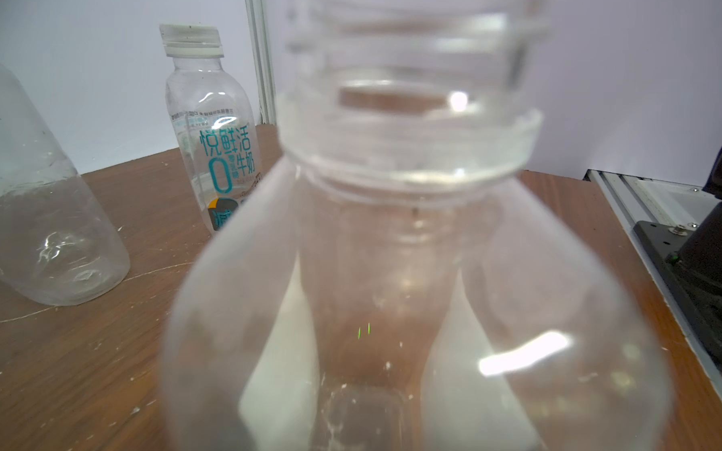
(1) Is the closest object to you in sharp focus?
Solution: No, the closest object is blurry.
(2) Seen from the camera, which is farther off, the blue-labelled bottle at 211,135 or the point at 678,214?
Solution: the point at 678,214
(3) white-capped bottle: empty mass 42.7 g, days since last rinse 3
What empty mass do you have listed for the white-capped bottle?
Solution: The white-capped bottle's empty mass is listed as 42.7 g.
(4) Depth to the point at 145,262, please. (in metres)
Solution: 0.243 m
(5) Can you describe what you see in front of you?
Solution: I see a clear, uncapped bottle very close to the camera, with a white-capped bottle bearing Chinese lettering and another clear container behind it on a brown wooden surface.
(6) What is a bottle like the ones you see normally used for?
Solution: Holding drinks
